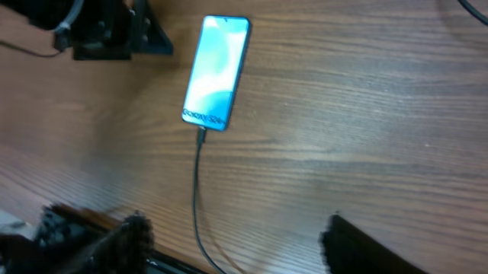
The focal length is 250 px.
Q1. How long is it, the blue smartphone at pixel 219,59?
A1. 156 mm.

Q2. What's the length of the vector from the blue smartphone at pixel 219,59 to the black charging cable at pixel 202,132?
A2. 105 mm.

